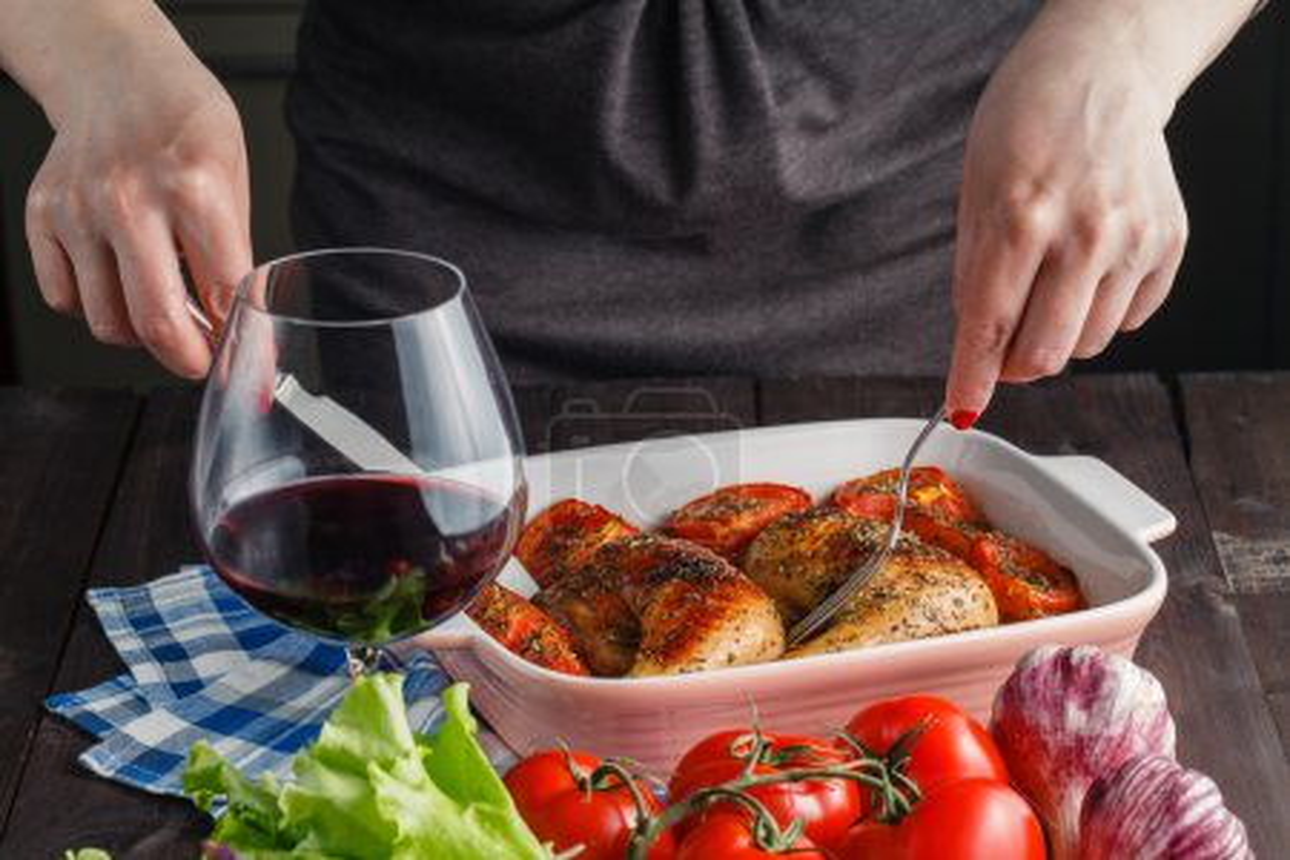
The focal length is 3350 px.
I'd like to know the width of the wine glass located at (356, 448).

About 0.12 metres

How long is the ceramic baking dish located at (821, 683), as best you can tell?

About 0.31 metres

Do you think the wine glass located at (356, 448) or the fork located at (875, 560) is closer to the camera?

The wine glass

